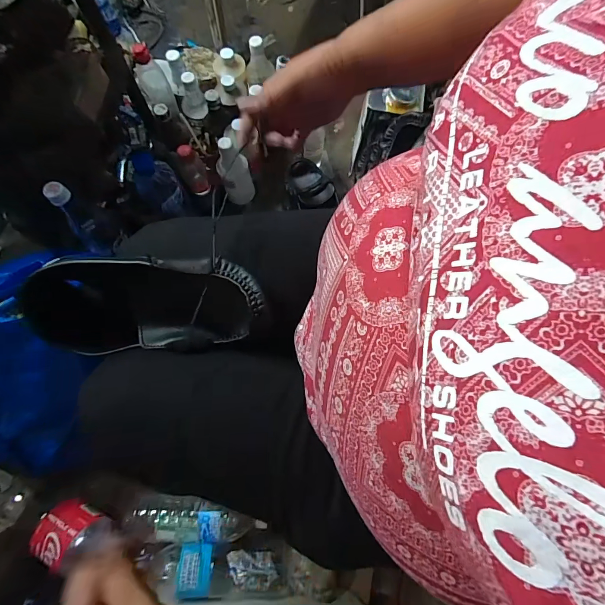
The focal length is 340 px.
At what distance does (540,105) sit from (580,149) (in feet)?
0.079

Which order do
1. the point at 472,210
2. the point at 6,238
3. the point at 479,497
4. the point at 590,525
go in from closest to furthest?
the point at 590,525 < the point at 479,497 < the point at 472,210 < the point at 6,238

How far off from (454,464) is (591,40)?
0.160 metres

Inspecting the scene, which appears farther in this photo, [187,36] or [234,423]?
[187,36]

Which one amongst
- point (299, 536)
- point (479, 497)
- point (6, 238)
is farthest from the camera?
point (6, 238)

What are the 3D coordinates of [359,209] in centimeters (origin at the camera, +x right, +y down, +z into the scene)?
(4.0, -6.5, 24.2)

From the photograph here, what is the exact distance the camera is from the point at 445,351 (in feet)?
0.452

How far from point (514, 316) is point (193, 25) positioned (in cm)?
130.2

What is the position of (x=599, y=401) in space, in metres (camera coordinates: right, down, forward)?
(0.087, 0.029, 0.101)

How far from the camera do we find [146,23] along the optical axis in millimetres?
1003

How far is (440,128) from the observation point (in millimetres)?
162

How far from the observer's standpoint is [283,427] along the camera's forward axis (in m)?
0.315

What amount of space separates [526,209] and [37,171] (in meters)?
0.846

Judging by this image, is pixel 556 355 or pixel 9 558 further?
pixel 9 558

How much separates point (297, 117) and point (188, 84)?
493 mm

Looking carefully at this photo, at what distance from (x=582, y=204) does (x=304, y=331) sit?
8.62 inches

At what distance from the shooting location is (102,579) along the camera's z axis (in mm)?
238

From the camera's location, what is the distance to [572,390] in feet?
0.346

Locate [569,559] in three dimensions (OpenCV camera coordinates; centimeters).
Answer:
(7.9, 7.6, 10.2)

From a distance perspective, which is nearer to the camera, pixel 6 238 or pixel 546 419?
pixel 546 419

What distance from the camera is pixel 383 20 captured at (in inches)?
12.41

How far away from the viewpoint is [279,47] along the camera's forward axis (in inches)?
39.60

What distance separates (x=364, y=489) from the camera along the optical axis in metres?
0.208
